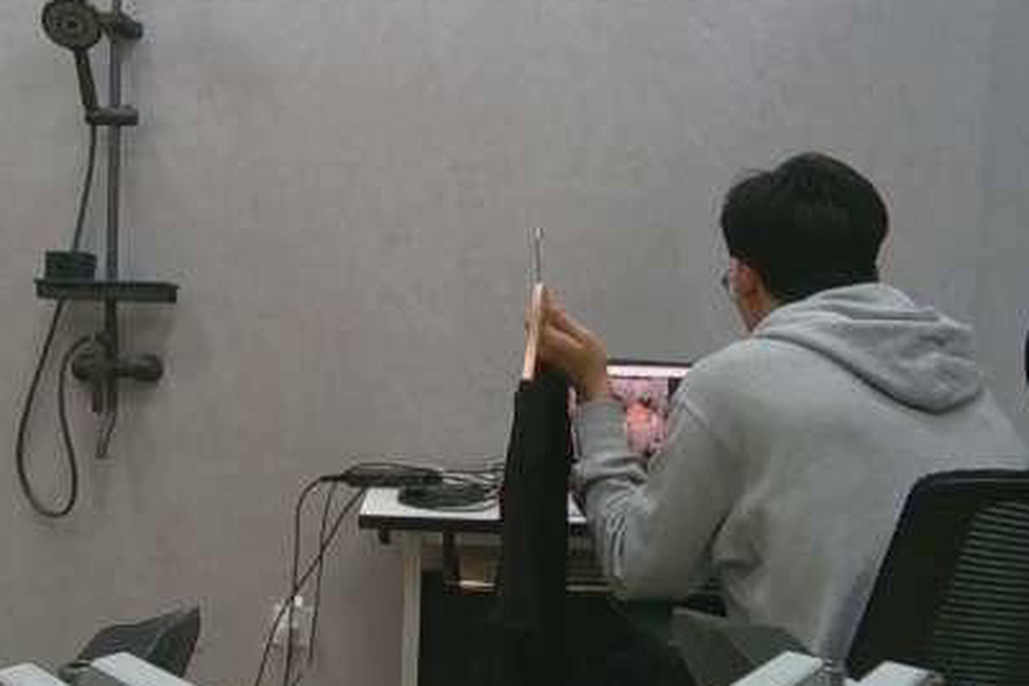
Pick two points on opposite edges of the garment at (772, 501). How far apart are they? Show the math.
True size ≈ 45.4 cm
Edges: (609, 583), (989, 393)
Size in pixels = √((989 - 609)² + (583 - 393)²) = 425 px
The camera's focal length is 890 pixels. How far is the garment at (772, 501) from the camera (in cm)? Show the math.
Distance from the camera = focal length · true size / size in pixels = 890 · 45.4 / 425 = 95.1 cm
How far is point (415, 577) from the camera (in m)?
1.627
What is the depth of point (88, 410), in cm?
187.3
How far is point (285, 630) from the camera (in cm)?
186.8
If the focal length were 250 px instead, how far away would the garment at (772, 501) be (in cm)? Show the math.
Distance from the camera = focal length · true size / size in pixels = 250 · 45.4 / 425 = 26.7 cm
